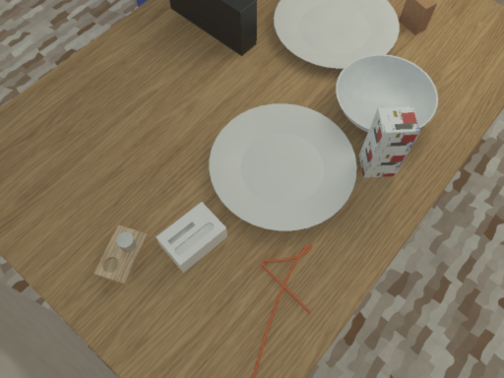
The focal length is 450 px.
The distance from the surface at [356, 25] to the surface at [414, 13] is 0.115 m.
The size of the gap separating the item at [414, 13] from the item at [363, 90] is 0.130 m.
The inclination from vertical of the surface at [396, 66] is 27°.
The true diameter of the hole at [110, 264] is 0.025 m.
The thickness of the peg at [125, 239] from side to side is 0.025 m.
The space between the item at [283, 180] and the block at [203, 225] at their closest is 0.028 m.
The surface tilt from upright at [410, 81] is 34°.
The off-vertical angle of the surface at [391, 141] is 0°.
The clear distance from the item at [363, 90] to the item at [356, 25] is 0.019 m.
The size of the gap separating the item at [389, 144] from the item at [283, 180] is 0.013 m.
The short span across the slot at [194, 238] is 0.014 m.
